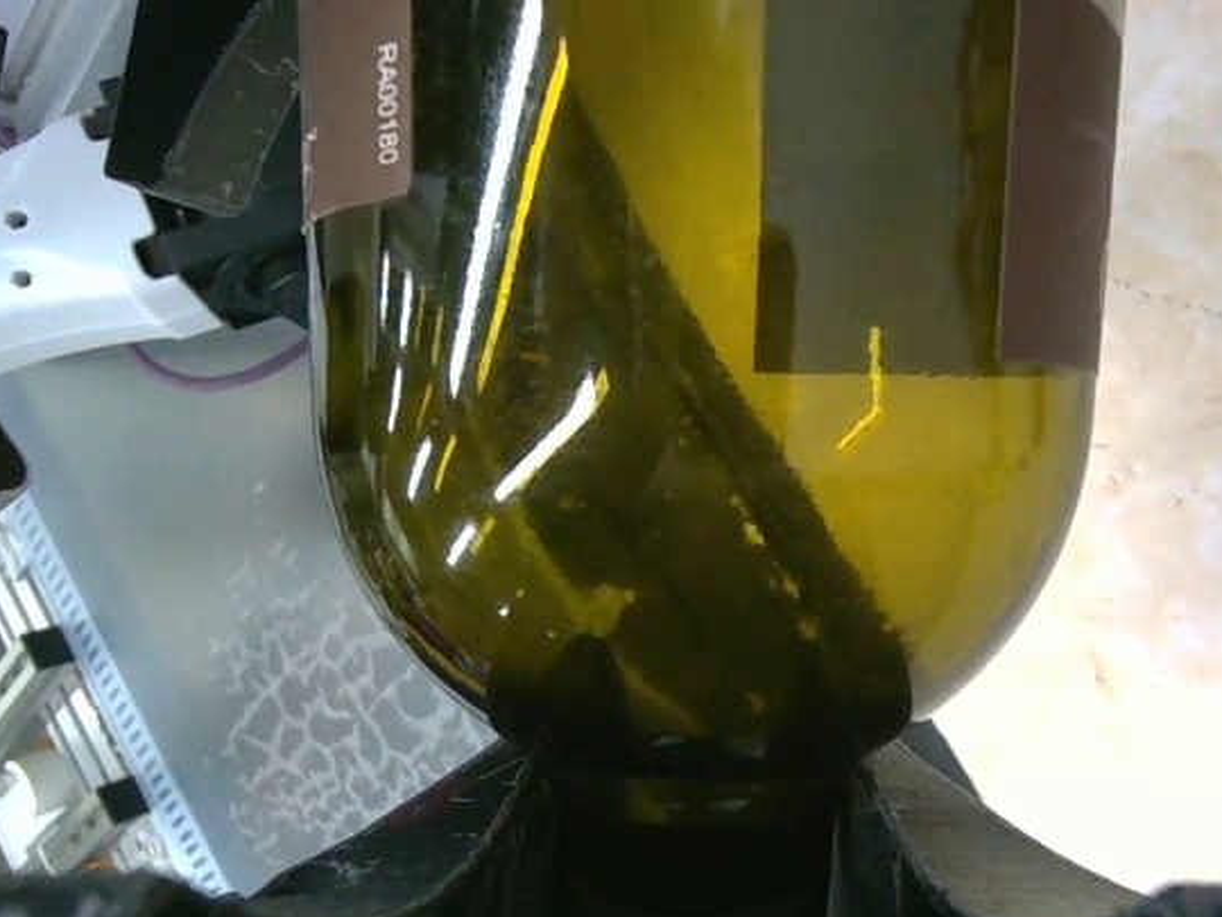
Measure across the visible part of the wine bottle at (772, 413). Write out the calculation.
Physical span ≈ 7.5 cm
Edges: (320, 413), (1089, 413)
Apparent span = 1089 - 320 = 769 px
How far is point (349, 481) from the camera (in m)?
0.092
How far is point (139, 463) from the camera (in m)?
0.605
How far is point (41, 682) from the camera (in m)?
0.690
